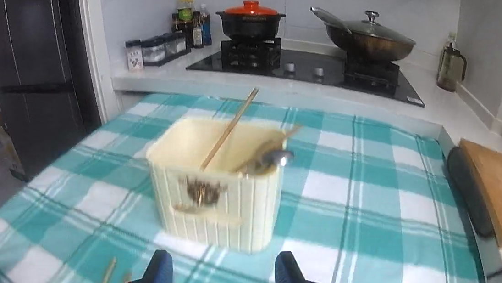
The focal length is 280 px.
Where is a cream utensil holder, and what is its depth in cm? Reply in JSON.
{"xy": [215, 207], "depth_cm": 33.0}
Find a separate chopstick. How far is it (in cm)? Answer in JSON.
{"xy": [253, 93], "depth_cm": 71.4}
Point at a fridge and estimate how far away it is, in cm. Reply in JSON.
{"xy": [47, 120], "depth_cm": 108.2}
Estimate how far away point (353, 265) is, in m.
0.34
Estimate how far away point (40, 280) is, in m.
0.32
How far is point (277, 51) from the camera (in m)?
0.96
